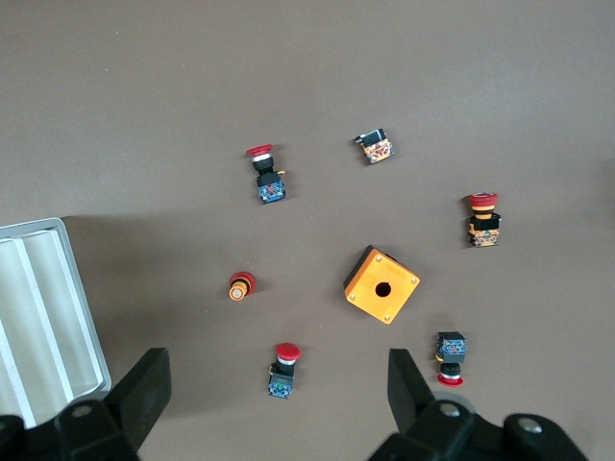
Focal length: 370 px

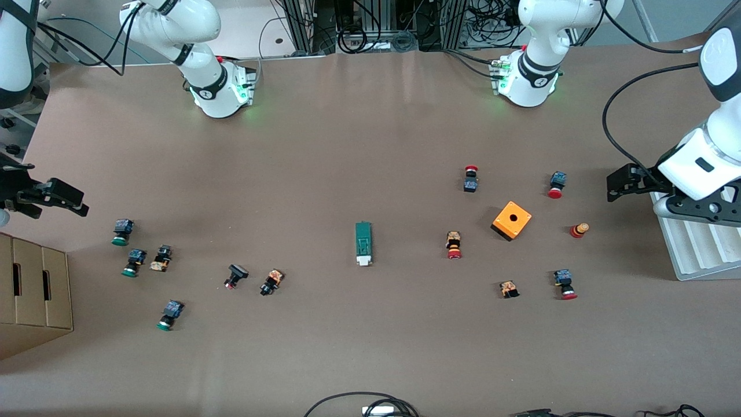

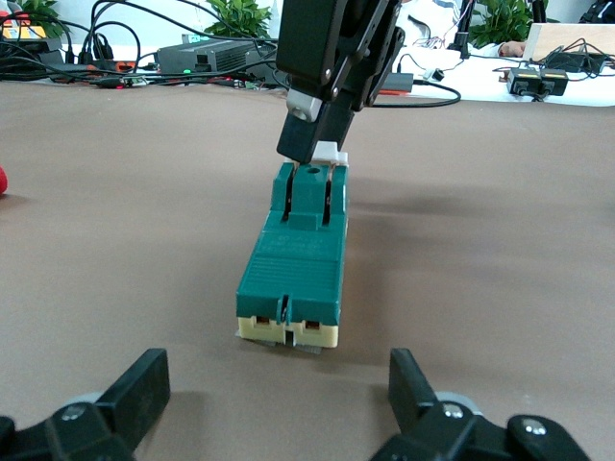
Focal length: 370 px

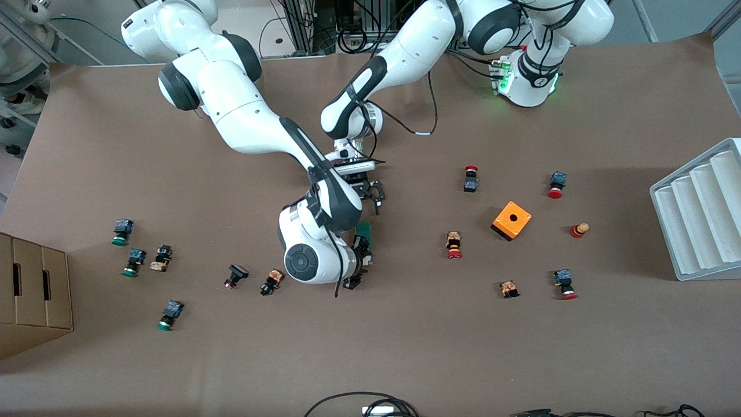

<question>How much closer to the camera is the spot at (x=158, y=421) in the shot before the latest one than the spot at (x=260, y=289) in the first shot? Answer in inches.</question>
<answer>16.9 inches</answer>
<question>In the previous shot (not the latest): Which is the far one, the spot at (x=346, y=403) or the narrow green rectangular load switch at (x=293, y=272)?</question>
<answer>the narrow green rectangular load switch at (x=293, y=272)</answer>
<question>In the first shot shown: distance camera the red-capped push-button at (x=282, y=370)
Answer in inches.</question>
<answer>about 22.1 inches</answer>
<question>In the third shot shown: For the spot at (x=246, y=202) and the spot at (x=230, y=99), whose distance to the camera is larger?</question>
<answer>the spot at (x=230, y=99)</answer>
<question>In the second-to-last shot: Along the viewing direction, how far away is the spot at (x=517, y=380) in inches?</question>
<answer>about 6.0 inches</answer>
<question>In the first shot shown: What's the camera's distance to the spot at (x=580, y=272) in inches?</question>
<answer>about 22.3 inches</answer>
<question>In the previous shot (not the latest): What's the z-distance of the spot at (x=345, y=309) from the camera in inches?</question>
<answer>about 7.4 inches</answer>
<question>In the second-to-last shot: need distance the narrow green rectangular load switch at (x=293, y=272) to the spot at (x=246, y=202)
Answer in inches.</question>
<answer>about 5.2 inches</answer>
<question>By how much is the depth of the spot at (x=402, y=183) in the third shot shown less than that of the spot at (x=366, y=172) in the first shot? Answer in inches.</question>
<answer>8.7 inches</answer>
